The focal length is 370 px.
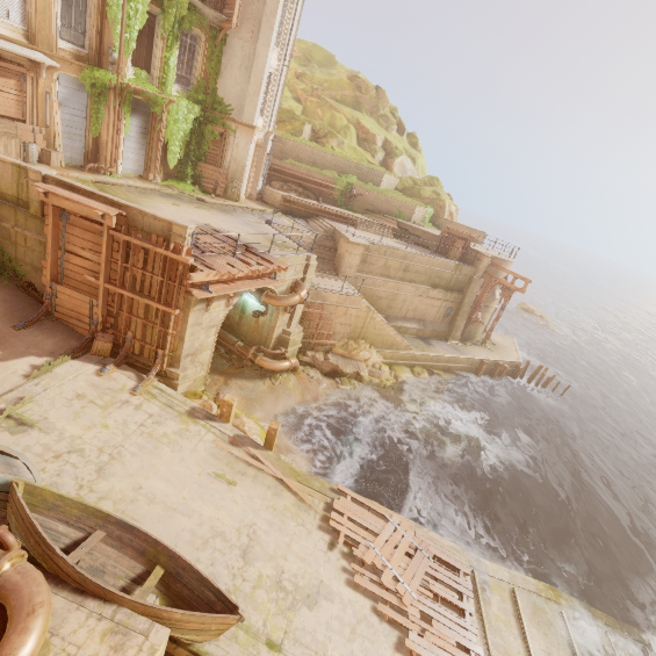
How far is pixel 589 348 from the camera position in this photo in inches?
2034

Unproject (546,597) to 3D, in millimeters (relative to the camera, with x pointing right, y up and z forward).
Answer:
(7631, -9417, 13294)

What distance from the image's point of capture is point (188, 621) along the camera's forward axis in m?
7.24

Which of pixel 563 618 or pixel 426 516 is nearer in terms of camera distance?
pixel 563 618

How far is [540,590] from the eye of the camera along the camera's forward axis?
44.2 feet

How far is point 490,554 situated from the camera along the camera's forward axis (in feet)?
49.8

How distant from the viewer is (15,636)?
5128 millimetres

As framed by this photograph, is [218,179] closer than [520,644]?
No

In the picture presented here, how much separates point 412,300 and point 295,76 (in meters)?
26.3

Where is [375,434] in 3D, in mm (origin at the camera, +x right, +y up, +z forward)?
(2438, -5485, 19281)

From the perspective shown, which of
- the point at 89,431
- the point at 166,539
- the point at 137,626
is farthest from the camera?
the point at 89,431

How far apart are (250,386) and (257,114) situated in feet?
52.1

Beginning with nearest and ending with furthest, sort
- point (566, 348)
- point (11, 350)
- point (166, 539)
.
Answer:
1. point (166, 539)
2. point (11, 350)
3. point (566, 348)

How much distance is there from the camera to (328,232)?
24175 mm

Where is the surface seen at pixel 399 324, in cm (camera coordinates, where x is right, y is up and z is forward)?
(513, 27, 2666)

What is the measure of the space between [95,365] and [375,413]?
45.0 ft

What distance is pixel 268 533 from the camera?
10.6 metres

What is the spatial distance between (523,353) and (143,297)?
3954cm

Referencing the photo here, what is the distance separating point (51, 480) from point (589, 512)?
23950 mm

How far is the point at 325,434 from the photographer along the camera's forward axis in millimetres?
18049

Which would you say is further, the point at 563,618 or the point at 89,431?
the point at 563,618

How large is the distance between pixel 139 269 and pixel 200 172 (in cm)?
1295

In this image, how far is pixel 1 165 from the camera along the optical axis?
12089 millimetres
